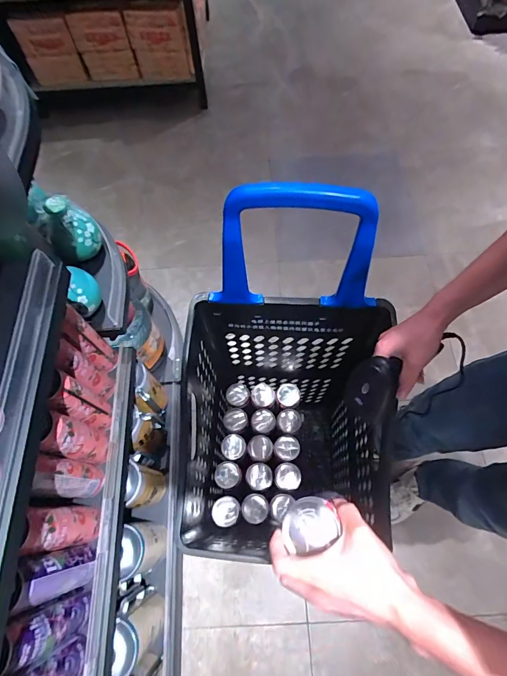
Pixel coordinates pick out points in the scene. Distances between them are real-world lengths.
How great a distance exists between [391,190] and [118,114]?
5.102 feet

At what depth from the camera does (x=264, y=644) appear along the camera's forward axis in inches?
37.42

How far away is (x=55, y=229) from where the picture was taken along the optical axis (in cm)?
75.5

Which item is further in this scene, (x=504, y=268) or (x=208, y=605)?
(x=208, y=605)

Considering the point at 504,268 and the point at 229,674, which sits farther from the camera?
the point at 229,674

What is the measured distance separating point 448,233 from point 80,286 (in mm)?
1550

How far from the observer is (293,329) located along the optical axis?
0.743 meters

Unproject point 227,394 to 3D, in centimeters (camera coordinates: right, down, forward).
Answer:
(-7.0, 15.4, 97.1)

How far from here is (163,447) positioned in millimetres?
1060

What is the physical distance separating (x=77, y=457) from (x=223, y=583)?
25.86 inches

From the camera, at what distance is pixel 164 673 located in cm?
81.1

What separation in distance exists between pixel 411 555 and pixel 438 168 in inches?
64.15

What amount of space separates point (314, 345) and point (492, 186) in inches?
59.54

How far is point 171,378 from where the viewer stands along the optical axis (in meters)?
1.149

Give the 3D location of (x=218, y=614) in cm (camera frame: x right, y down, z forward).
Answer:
(-9.8, 78.0, 99.5)

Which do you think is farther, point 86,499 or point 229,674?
point 229,674

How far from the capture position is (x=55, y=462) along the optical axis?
1.880 ft

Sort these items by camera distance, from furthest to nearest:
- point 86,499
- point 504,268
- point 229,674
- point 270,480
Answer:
point 229,674 → point 270,480 → point 86,499 → point 504,268

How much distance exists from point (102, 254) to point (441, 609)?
2.921 ft

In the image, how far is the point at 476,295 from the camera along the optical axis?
1.398 feet

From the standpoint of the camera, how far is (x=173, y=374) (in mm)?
1155

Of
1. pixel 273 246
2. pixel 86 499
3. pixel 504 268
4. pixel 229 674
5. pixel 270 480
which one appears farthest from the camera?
pixel 273 246

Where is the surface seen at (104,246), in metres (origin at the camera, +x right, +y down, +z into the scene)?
(-0.354, -0.218, 0.856)
